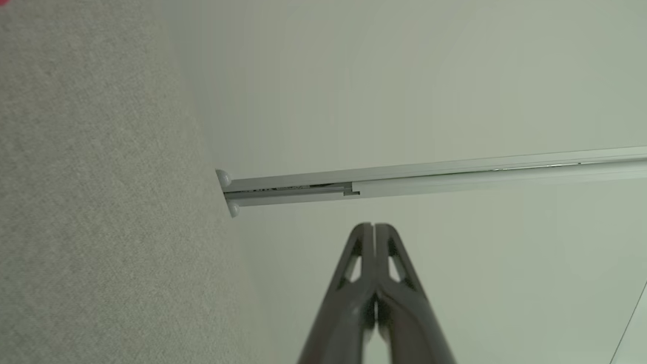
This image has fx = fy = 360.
**Question:** Tell me how far it is between the spot at (9, 229) and the spot at (61, 186). [mm] Roughly is fine.
**Answer:** 34 mm

**Question:** Tell me the distance from the viewpoint to the spot at (9, 229). [mm] Roughly is fine.
**Answer:** 168 mm

**Question:** How far does the camera sit from the spot at (154, 274)? [mm] Roughly is fine.
**Answer:** 258 mm

**Question:** Could you estimate how far the spot at (61, 186) is from the camera? [mm] Roughly is fine.
**Answer:** 197 mm

**Question:** What distance separates the spot at (181, 159) from the spot at (76, 161)? [mm] Roughly is fine.
**Answer:** 115 mm

**Question:** Tell me if the spot at (76, 161) is farther away than the spot at (157, 220).
**Answer:** No

